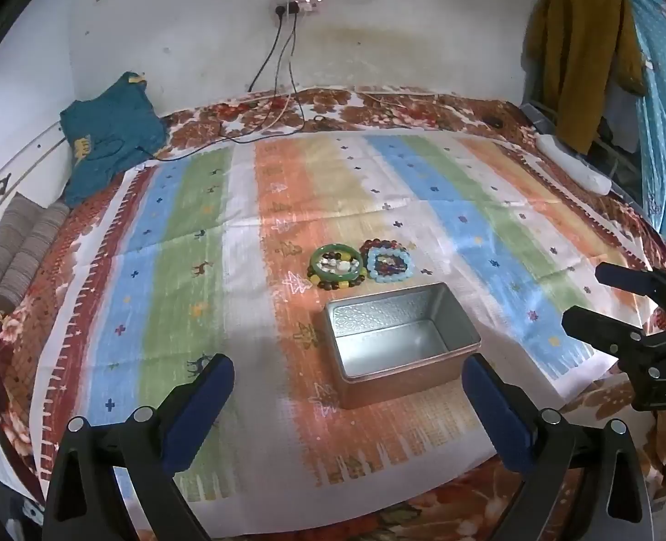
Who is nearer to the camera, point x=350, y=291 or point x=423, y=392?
Point x=423, y=392.
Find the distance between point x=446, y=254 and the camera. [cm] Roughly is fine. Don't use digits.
Forty-three centimetres.
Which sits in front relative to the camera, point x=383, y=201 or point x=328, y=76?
Point x=383, y=201.
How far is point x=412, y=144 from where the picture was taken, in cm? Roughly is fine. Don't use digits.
Seventy-five centimetres.
